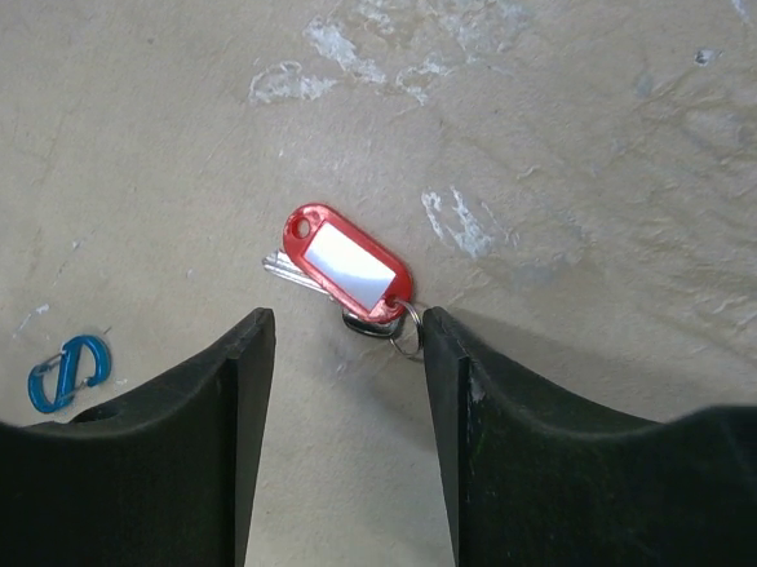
<question>In standard pixel coordinates, does the blue clip have a smaller x-coordinate than the red-tagged key at (359, 273)?
(a) no
(b) yes</question>
<answer>b</answer>
<question>An arm moving in from the image's left side grabs the first object it reaches horizontally. Which is it, the blue clip or the red-tagged key at (359, 273)?
(a) the red-tagged key
(b) the blue clip</question>
<answer>b</answer>
<question>After a quarter turn clockwise of the image, which of the blue clip or the red-tagged key at (359, 273) lies closer to the left edge?
(a) the red-tagged key
(b) the blue clip</question>
<answer>b</answer>
